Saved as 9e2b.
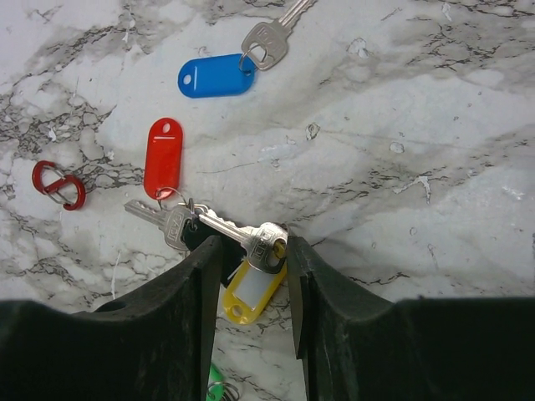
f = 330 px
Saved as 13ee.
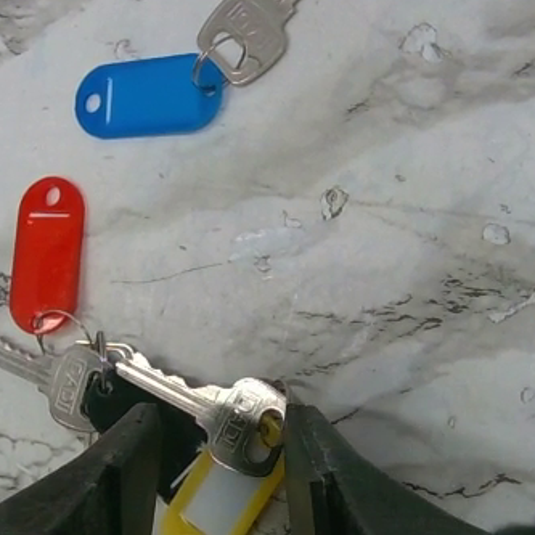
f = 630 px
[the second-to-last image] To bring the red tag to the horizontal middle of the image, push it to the right.
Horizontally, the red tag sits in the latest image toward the left.
